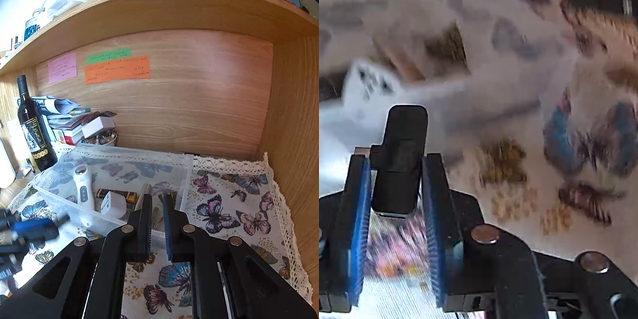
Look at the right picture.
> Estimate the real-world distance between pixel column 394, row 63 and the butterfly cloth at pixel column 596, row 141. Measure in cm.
17.4 cm
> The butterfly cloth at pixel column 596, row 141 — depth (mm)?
274 mm
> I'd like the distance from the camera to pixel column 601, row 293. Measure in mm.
71 mm
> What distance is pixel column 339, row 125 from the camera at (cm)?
14.9 cm
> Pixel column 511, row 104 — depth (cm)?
21.4 cm
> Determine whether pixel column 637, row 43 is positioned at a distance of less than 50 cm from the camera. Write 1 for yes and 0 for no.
1
